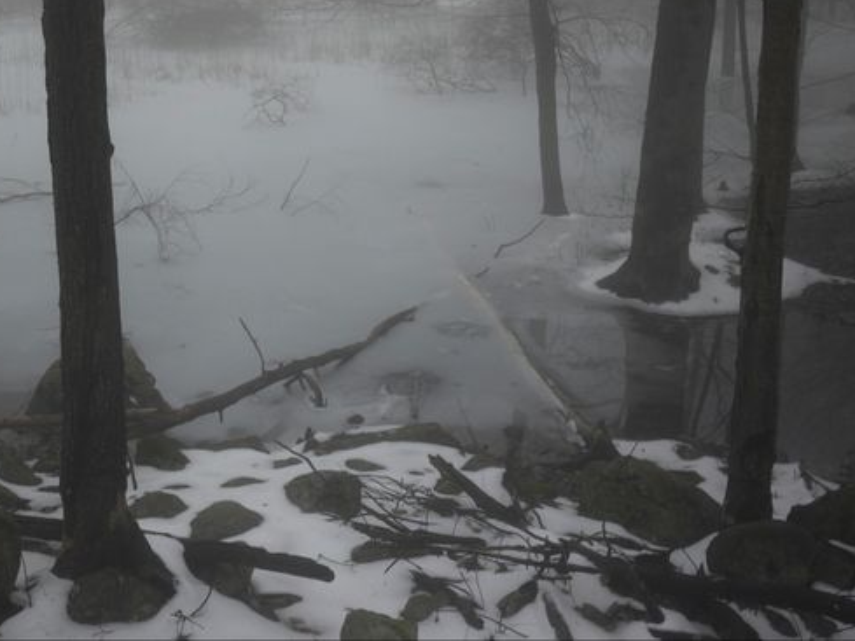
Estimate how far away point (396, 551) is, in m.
3.94
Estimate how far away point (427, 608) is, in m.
3.52
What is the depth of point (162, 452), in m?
5.28
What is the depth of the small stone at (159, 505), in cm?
442.6
